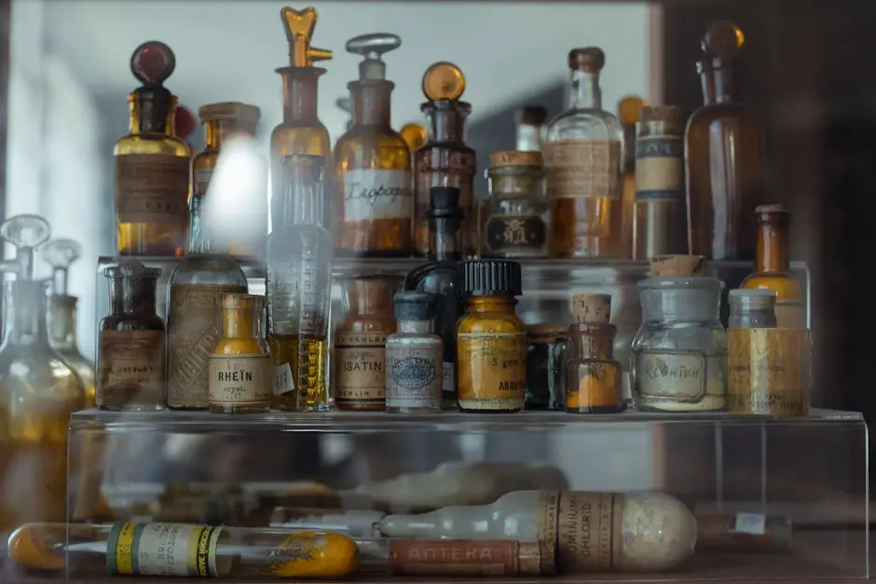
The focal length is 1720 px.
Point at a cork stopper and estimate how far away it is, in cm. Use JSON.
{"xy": [677, 265], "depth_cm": 94.1}
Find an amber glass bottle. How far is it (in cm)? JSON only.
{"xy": [722, 153], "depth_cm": 99.8}
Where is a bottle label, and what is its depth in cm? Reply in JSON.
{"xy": [453, 557], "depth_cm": 90.3}
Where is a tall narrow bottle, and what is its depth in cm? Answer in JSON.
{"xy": [300, 289], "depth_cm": 94.8}
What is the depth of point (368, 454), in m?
1.084
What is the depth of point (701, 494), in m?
1.088
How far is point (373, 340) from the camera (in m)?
0.928
